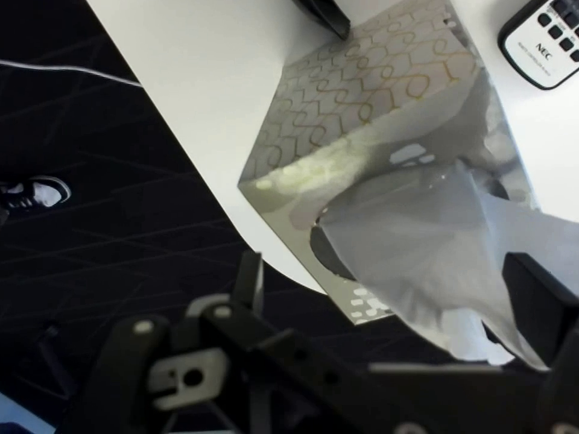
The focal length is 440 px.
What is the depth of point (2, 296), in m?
1.88
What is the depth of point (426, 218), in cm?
17.1
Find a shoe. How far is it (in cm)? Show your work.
Pixel: (43, 191)
Opposite edges: (27, 180), (29, 209)
Size in pixels = √((29 − 27)² + (209 − 180)²) = 29 px
Real size ≈ 9.4 cm
Distance = focal length × real size / size in pixels = 440 × 9.4 / 29 = 142.6 cm
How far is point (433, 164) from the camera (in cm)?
17.9
